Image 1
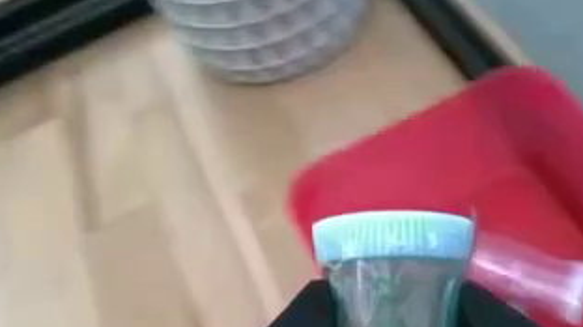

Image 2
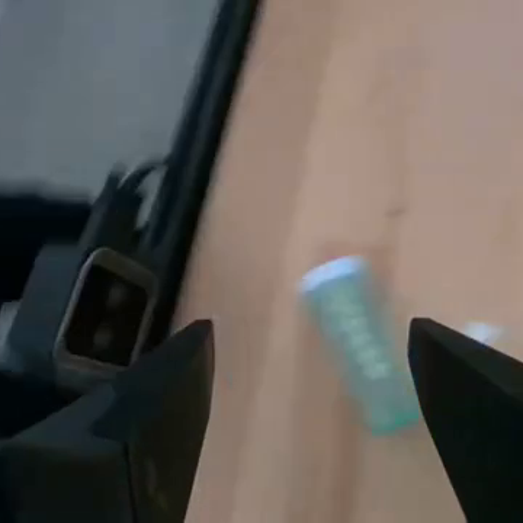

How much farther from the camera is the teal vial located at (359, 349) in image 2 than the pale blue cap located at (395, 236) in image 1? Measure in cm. 9.1 cm
